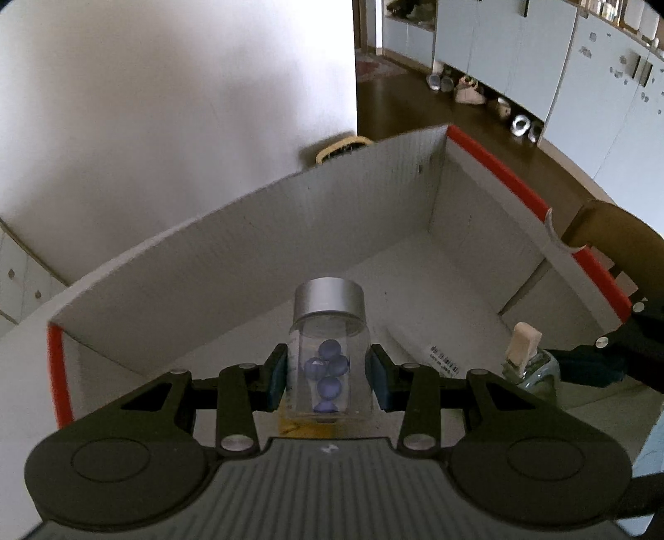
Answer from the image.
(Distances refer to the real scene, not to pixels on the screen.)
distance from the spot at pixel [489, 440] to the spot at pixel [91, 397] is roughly 19 cm
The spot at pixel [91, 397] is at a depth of 13 cm.
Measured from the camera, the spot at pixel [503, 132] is 160 cm away.
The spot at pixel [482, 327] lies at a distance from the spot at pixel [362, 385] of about 14 cm.
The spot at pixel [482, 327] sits 22 cm from the camera.
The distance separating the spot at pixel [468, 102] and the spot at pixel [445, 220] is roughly 210 cm.
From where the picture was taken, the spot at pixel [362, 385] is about 12 cm away.
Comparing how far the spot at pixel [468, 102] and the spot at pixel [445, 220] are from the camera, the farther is the spot at pixel [468, 102].
